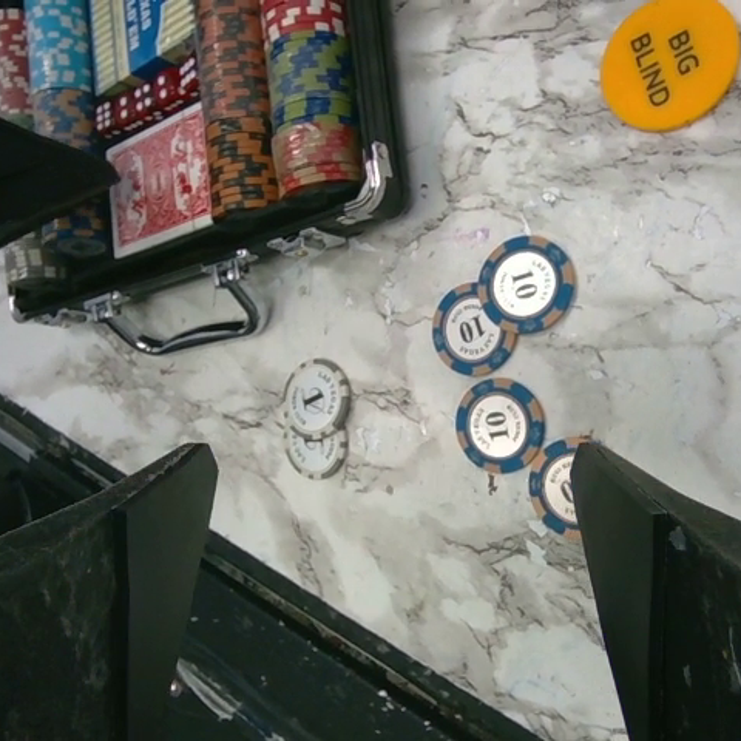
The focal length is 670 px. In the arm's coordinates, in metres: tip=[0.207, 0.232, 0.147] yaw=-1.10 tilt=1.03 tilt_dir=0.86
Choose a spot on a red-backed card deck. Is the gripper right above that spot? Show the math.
Red-backed card deck: at (162, 189)
Going straight down, the gripper lands at: (592, 433)
Gap right in the picture ~ -0.221 m
Gap up in the picture ~ 0.129 m
Picture right, in the arm's axes = (cos(yaw), sin(yaw)) = (cos(-1.10), sin(-1.10)) = (0.454, -0.891)
Picture up, in the arm's axes = (-sin(yaw), cos(yaw)) = (0.891, 0.454)
Move = gap right * picture right + gap up * picture up = -0.221 * (0.454, -0.891) + 0.129 * (0.891, 0.454) = (0.015, 0.255) m
New position = tip + move = (0.207, 0.232) + (0.015, 0.255) = (0.222, 0.487) m
Length of the move = sqrt(0.015**2 + 0.255**2) = 0.255 m
Lined up (within 0.02 m)? 0.255 >= 0.02, so no
